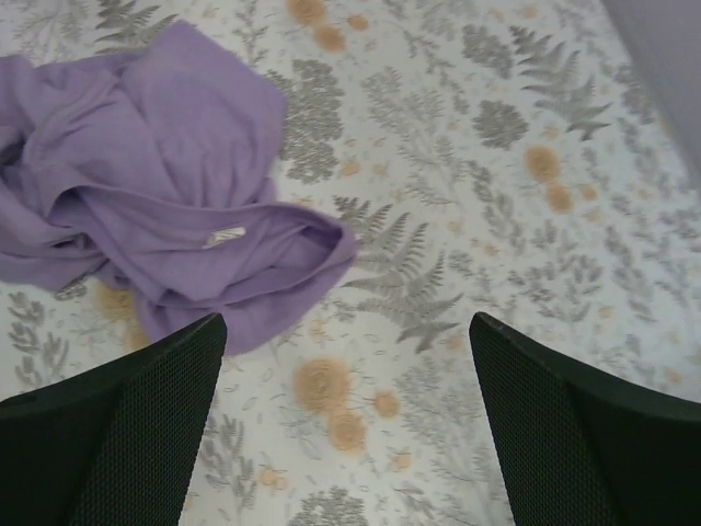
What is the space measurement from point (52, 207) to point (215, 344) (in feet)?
0.637

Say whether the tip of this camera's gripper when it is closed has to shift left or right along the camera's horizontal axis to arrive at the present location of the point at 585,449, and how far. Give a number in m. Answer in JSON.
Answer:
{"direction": "right", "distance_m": 0.043}

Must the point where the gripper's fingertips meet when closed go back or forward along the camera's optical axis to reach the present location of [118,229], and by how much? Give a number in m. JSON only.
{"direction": "forward", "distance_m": 0.131}

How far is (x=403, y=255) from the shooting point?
1.270 feet

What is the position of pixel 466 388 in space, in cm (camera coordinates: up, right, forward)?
(-10.4, 9.9, 36.9)

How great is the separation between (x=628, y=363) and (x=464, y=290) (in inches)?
6.93

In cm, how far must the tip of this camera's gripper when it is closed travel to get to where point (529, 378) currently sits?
6.5

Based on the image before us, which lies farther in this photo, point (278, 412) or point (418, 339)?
point (418, 339)

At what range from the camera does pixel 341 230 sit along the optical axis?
0.328 meters

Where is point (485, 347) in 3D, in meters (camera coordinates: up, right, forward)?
(-0.025, 0.042, 0.134)

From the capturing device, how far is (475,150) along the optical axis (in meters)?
0.430

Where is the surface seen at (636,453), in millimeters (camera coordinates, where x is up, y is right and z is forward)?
(-27, 42, 63)

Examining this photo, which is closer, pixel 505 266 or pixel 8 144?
pixel 8 144

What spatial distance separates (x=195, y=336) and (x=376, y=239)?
277 millimetres

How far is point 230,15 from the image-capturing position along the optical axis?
41.2 centimetres

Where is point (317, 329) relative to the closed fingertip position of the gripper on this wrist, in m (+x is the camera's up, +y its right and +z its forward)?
(-0.032, -0.027, 0.207)

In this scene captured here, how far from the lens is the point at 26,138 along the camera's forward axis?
0.304 m

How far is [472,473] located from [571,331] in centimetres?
16.1

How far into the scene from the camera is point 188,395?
0.116 metres

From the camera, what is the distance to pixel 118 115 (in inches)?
11.22

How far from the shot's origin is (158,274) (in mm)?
291

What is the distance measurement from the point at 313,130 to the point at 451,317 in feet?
0.695

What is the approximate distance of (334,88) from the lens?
1.363 feet

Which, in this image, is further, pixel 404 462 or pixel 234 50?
pixel 234 50

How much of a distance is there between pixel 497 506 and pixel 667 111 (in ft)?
1.576

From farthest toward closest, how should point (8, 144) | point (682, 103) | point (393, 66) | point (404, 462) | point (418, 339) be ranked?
point (682, 103), point (393, 66), point (418, 339), point (404, 462), point (8, 144)

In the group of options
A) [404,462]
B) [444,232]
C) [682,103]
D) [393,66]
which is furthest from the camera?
[682,103]
